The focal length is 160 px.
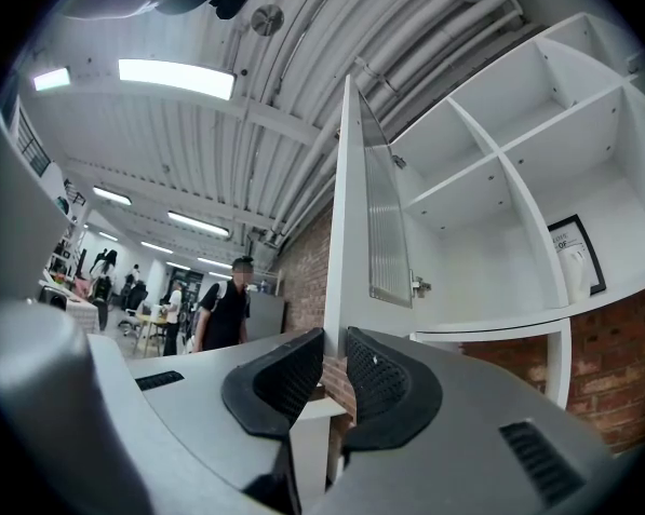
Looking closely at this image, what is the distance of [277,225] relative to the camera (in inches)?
90.34

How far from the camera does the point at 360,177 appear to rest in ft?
0.526

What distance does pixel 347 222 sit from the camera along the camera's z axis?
13.2cm

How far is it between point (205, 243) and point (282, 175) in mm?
3110

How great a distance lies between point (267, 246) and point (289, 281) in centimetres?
122.3

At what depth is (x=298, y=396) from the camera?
7.8cm

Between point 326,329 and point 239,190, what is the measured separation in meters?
2.726

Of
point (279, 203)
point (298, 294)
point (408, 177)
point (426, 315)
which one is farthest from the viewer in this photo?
point (279, 203)

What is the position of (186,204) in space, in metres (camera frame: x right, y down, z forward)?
(-2.457, -0.912, 2.388)

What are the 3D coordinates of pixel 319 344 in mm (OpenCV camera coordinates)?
(-3, 59, 103)

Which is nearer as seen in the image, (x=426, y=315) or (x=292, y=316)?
(x=426, y=315)

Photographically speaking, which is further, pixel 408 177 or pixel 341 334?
pixel 408 177

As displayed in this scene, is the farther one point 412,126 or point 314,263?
point 314,263

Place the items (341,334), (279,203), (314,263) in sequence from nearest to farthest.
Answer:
(341,334), (314,263), (279,203)

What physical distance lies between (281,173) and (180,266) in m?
3.874

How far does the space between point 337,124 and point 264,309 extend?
2096 millimetres

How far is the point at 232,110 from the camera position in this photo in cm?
98.1

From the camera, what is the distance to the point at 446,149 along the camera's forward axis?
0.449 m

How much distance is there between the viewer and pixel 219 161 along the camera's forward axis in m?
1.761

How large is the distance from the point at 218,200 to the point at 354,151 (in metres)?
3.151

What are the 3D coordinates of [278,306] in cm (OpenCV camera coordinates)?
(-58.8, 64.6, 210.2)

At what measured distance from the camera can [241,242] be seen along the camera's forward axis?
12.917 feet

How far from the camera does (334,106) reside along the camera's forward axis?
109.9 centimetres
